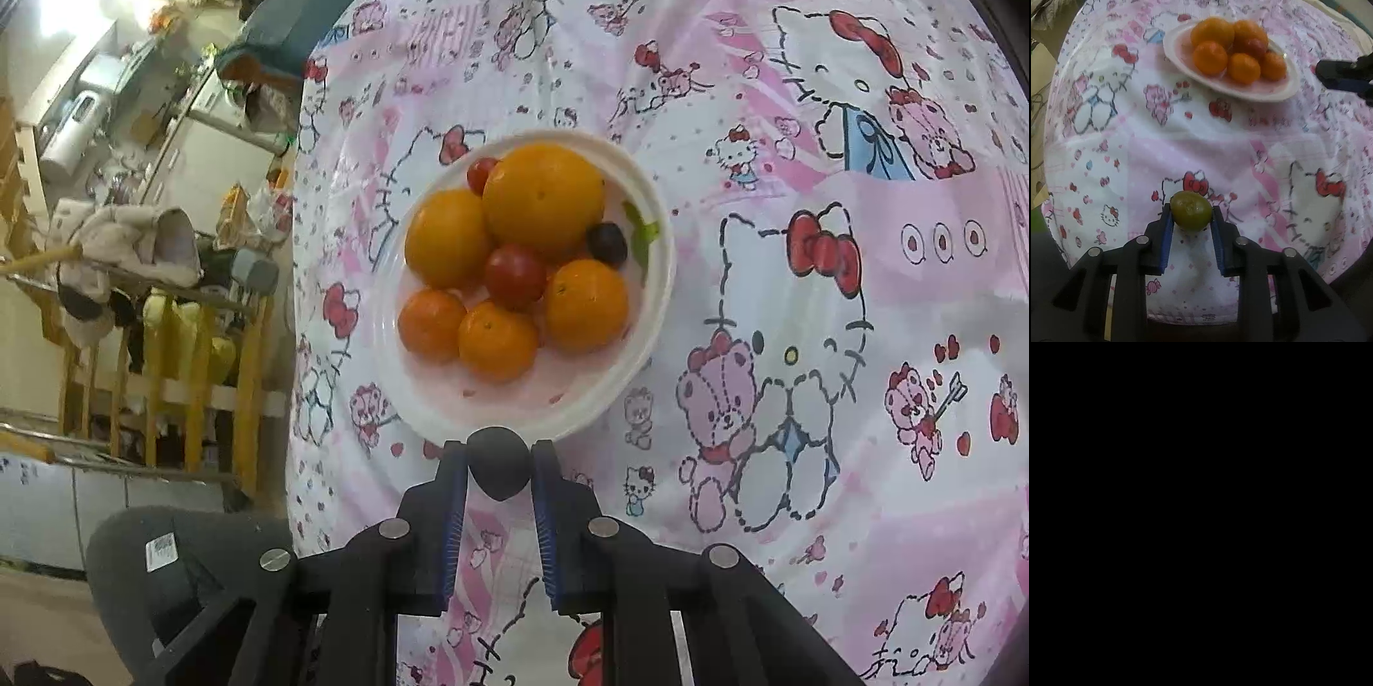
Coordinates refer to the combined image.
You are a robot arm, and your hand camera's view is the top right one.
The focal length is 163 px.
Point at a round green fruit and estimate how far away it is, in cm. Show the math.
Location: (1191, 214)
Edge pixels: (1170, 209), (1211, 212)
Size in the image = sqrt((1211 - 1170)^2 + (212 - 209)^2) = 41 px
Actual size ≈ 2.9 cm
Distance from the camera = focal length * actual size / size in the image = 163 * 2.9 / 41 = 11.5 cm
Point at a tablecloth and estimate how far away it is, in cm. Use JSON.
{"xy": [1190, 147], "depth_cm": 14.9}
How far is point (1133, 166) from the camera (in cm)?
13.6
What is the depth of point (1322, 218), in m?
0.123
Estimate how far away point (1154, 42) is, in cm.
17.3
